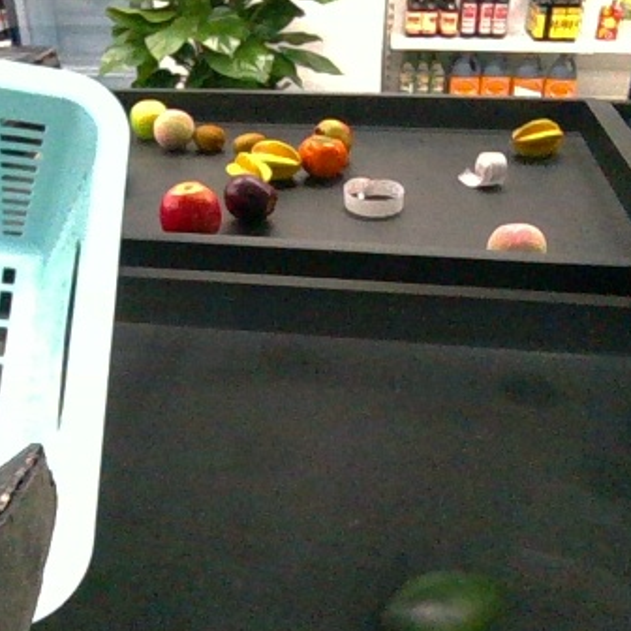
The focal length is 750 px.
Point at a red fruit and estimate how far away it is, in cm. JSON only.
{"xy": [192, 209], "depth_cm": 111.3}
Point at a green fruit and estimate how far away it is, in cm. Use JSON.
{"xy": [442, 609], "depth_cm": 53.3}
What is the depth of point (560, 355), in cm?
86.6
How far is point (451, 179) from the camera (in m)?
1.32
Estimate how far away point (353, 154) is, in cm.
143.0
